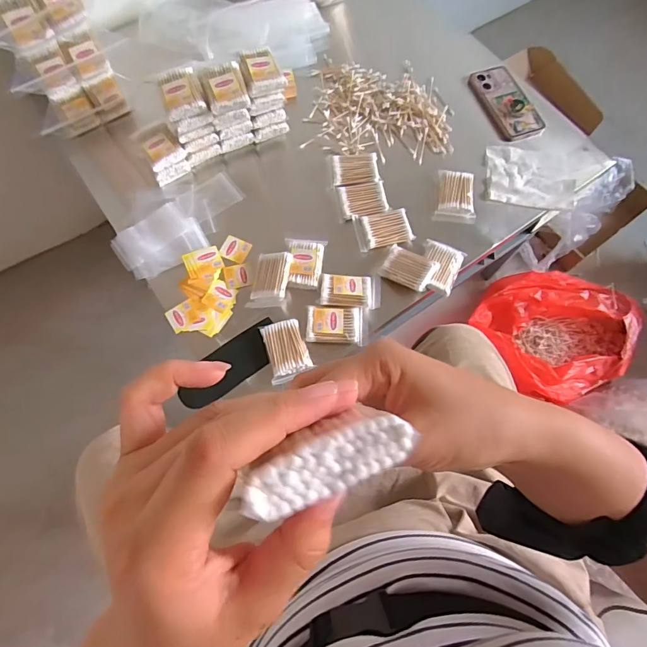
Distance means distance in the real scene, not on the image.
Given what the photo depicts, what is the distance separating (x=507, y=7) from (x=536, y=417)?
74.44 inches

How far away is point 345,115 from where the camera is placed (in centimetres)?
73.8

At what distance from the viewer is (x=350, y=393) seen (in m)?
0.176

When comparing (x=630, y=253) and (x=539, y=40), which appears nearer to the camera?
(x=630, y=253)

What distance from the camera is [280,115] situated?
2.266ft

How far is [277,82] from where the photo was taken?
2.069 ft

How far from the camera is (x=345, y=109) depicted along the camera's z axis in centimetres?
74.1

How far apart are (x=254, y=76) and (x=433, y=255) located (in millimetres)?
382

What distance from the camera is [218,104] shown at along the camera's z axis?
0.610 m

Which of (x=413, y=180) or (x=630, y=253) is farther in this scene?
(x=630, y=253)

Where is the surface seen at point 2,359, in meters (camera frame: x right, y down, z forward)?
(-0.901, 0.100, 1.176)

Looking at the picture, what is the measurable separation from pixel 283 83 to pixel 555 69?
37.63 inches

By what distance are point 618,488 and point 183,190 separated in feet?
2.245

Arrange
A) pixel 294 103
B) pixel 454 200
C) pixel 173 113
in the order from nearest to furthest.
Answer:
pixel 173 113 < pixel 454 200 < pixel 294 103

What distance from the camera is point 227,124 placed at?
2.177 feet

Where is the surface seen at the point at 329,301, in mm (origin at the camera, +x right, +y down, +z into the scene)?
(9, -33, 611)

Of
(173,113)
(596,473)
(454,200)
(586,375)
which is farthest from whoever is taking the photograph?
(586,375)

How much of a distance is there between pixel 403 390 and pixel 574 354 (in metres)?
0.999

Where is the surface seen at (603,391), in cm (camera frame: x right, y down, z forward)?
(68.4, 16.7, 102.4)

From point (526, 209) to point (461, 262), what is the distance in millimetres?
171

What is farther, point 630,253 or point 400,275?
point 630,253

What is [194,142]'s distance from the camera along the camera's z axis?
666 millimetres

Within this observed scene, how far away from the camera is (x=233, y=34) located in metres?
0.736
